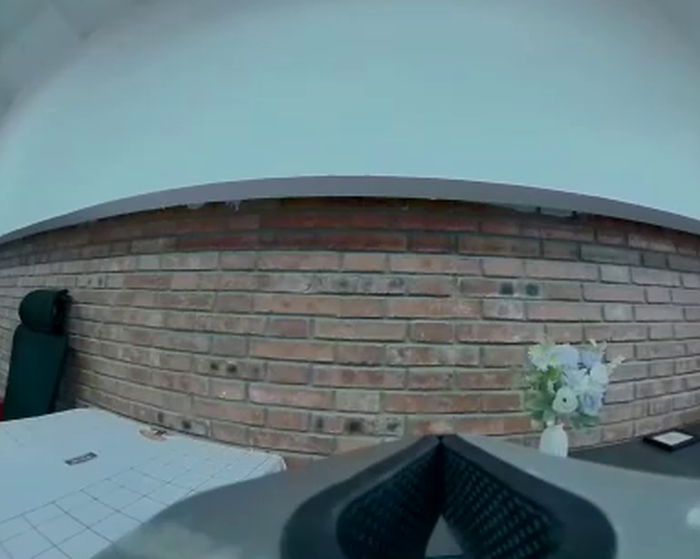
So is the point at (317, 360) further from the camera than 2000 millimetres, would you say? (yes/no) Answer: no
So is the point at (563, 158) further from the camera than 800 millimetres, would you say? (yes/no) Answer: no
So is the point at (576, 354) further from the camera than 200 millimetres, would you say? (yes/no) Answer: yes
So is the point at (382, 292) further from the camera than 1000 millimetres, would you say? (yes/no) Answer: no
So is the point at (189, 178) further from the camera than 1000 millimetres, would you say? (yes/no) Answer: no
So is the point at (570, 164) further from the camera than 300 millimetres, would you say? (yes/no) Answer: yes
